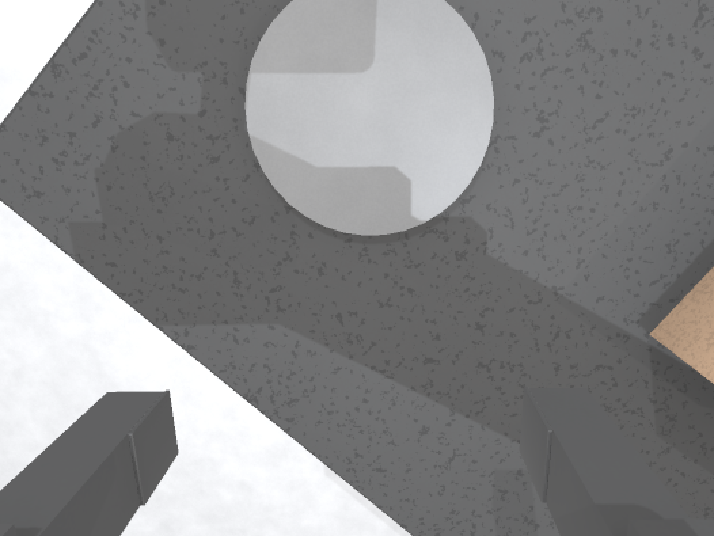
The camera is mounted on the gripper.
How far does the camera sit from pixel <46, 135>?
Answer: 17.8 cm
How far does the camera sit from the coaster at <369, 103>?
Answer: 16.6 cm
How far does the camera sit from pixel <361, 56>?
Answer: 16.2 cm
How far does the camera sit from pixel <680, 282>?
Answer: 18.3 cm
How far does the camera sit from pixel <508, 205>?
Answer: 17.7 cm
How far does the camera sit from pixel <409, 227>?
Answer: 17.7 cm
